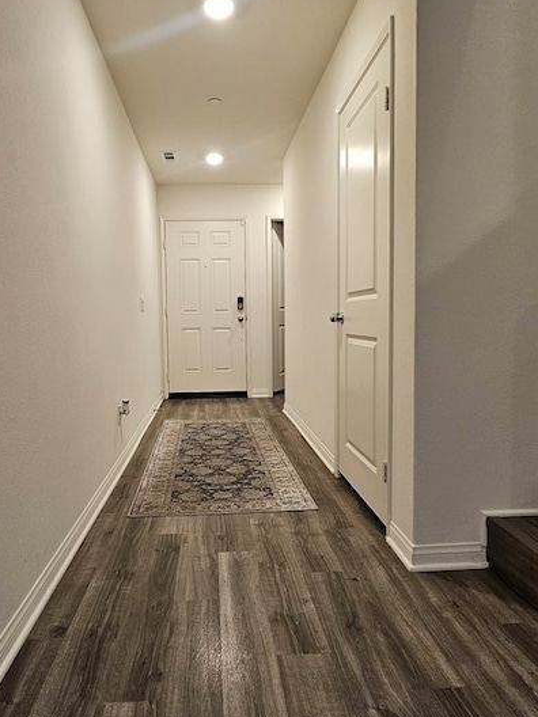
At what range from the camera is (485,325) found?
1.71 m

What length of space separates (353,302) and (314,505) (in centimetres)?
101

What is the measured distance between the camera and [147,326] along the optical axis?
14.0 feet

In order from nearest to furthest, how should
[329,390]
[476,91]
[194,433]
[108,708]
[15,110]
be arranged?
[108,708] → [15,110] → [476,91] → [329,390] → [194,433]

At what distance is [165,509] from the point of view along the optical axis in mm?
2232

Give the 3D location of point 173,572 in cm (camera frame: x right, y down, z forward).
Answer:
(-35, 76, 169)

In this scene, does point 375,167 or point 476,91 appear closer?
point 476,91

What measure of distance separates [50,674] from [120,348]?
6.53ft

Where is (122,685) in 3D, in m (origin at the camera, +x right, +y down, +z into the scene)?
(-0.36, 0.80, 1.16)

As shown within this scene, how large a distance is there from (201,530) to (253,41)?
2462 mm

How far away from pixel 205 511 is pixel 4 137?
170cm

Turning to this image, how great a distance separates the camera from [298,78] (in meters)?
2.93

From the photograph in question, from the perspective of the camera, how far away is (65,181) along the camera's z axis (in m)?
1.81

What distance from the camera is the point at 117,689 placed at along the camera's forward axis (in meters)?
1.14

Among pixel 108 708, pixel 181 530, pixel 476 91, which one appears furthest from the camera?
pixel 181 530

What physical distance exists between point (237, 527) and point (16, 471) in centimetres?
103

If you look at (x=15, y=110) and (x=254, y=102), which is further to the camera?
(x=254, y=102)

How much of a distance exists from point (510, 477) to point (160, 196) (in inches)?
182

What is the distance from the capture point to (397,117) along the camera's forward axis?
176 cm

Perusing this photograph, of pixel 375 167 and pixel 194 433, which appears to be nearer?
pixel 375 167

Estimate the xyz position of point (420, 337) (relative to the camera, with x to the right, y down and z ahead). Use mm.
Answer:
(517, -77, 1685)

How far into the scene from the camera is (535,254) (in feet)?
5.60

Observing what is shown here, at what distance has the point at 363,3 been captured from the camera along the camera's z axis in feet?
6.93
